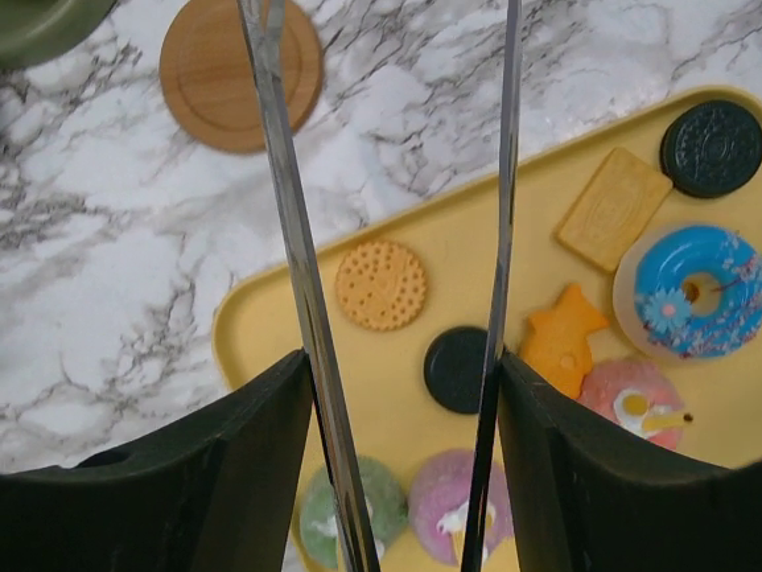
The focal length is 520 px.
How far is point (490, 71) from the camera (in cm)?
27.1
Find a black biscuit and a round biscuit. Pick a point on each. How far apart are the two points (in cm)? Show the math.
Black biscuit: at (461, 367), depth ≈ 26.3 cm
Round biscuit: at (381, 284), depth ≈ 26.6 cm
Difference across the image ≈ 5.9 cm
Depth difference = 26.6 − 26.3 = 0.3 cm
Distance = √(difference across the image² + depth difference²) = √(5.9² + 0.3²) = 5.9 cm
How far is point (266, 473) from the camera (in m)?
0.10
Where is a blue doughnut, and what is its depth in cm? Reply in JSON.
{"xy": [693, 292], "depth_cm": 24.5}
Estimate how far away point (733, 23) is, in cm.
26.0
